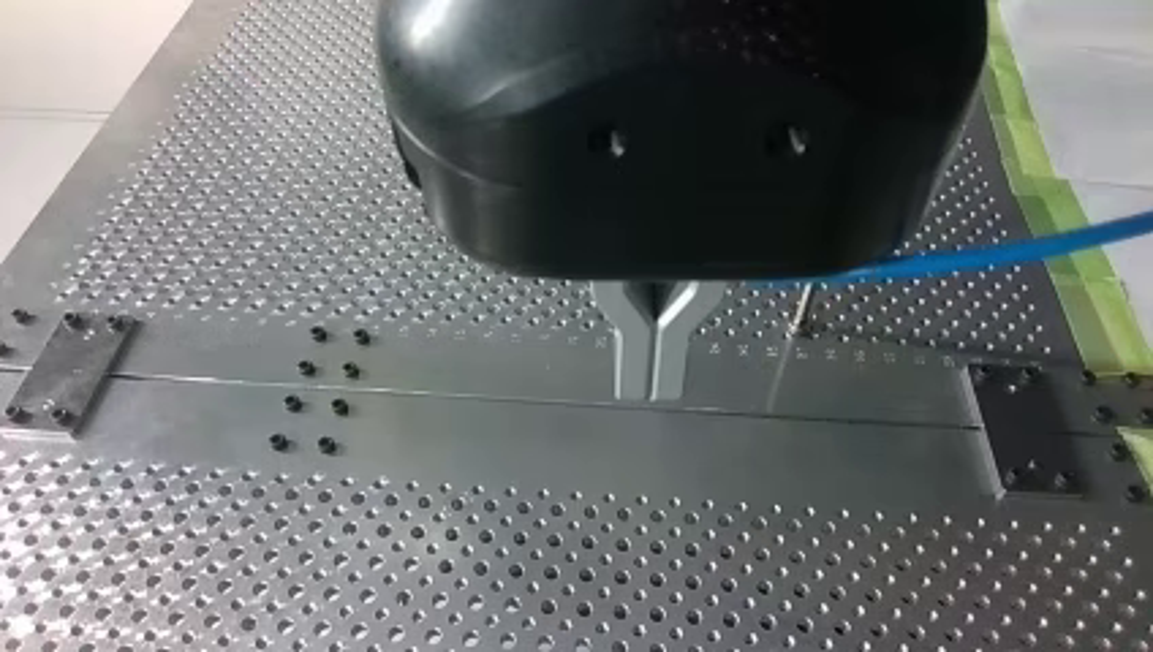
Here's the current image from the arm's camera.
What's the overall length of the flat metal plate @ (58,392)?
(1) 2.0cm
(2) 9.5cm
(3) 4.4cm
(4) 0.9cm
(2) 9.5cm
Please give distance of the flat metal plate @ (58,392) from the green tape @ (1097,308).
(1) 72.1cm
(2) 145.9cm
(1) 72.1cm
